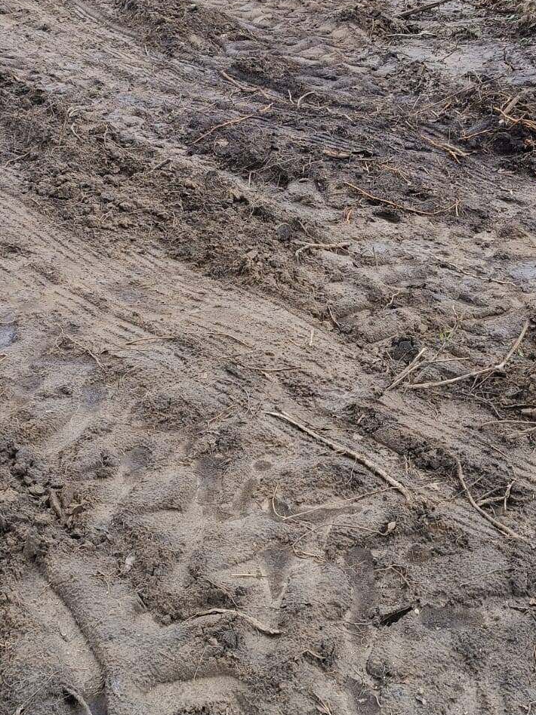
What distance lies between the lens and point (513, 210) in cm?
431

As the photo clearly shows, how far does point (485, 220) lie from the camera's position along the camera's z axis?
13.9 ft

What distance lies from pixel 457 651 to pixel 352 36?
17.9ft

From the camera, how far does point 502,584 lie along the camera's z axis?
2.49 metres

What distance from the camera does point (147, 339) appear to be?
11.4ft

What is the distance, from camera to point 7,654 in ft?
7.77

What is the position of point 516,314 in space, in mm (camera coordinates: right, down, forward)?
(1151, -200, 3550)

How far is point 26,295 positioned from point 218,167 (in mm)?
1493

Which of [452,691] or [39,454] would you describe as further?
[39,454]

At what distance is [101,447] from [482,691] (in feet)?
5.19

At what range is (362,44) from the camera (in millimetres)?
6339

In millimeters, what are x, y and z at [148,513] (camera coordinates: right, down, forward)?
(-415, 541, 2765)

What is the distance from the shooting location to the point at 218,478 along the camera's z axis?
9.45ft

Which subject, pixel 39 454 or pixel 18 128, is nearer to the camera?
pixel 39 454

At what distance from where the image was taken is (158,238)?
163 inches

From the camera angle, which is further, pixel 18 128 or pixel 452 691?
pixel 18 128

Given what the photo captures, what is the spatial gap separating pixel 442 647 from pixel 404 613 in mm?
154

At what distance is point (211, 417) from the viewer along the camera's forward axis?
310 cm

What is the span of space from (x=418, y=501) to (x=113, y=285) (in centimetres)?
189

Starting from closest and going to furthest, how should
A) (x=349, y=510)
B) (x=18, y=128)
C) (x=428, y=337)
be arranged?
(x=349, y=510) < (x=428, y=337) < (x=18, y=128)

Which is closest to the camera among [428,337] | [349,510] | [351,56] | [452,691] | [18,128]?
[452,691]

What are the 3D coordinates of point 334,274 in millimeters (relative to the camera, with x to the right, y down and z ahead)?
(333, -413, 3842)

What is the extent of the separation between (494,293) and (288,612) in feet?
6.37
